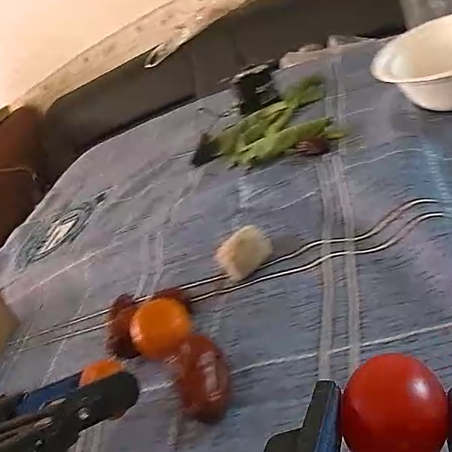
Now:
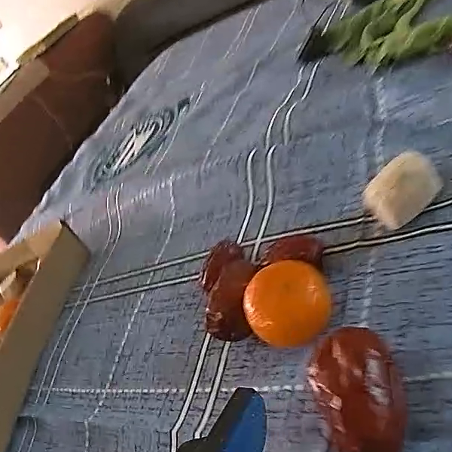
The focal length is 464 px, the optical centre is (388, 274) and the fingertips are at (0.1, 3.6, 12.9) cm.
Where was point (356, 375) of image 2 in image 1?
[194, 360]
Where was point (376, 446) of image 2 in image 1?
[206, 407]
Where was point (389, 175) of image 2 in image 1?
[232, 242]
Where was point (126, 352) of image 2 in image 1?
[50, 381]
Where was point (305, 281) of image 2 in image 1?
[172, 309]
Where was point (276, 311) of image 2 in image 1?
[150, 328]
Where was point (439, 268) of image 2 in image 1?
[263, 302]
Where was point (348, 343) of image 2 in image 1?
[192, 343]
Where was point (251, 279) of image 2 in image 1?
[136, 311]
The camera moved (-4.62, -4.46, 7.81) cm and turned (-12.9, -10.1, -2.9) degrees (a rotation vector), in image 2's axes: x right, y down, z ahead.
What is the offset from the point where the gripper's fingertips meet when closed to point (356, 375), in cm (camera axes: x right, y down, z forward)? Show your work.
Same point in image 1: (194, 360)
Lens distortion: significant, but it mostly cancels in the depth
Without the rotation = (194, 360) rotated by (12.9, 10.1, 2.9) degrees = (285, 245)
Parallax in y = 245 − 375 = -130 px
Pixels from centre = 245 − 274 = -29 px
Depth = (focal length × move down − pixels from centre × move ahead) / parallax = (464 × (-4.46) − (-29) × 7.81) / (-130) = (-2069.44 − (-226.49)) / (-130) = -1842.95 / (-130) = 14.2 cm
Right of the camera = (x − centre x) × depth / focal length = (356 − 388) × 14.2 / 464 = -1.0 cm
Down from the camera = (y − centre y) × depth / focal length = (375 − 274) × 14.2 / 464 = 3.1 cm
From the fingertips = (right, down, depth) − fingertips = (-1.0, 3.1, 14.2) − (0.1, 3.6, 12.9) = (-1.1, -0.5, 1.3) cm
Between the fingers? maybe
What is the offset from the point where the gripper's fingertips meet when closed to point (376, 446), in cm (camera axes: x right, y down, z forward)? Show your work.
Same point in image 1: (206, 407)
Lens distortion: significant, but it mostly cancels in the depth
Without the rotation = (206, 407) rotated by (12.9, 10.1, 2.9) degrees = (297, 289)
Parallax in y = 289 − 446 = -157 px
Pixels from centre = 289 − 274 = 15 px
Depth = (focal length × move down − pixels from centre × move ahead) / parallax = (464 × (-4.46) − 15 × 7.81) / (-157) = (-2069.44 − 117.15) / (-157) = -2186.59 / (-157) = 13.9 cm
Right of the camera ≈ -0.4 cm
Down from the camera ≈ 5.4 cm
From the fingertips = (right, down, depth) − fingertips = (-0.4, 5.4, 13.9) − (0.1, 3.6, 12.9) = (-0.5, 1.8, 1.0) cm
Between the fingers? no
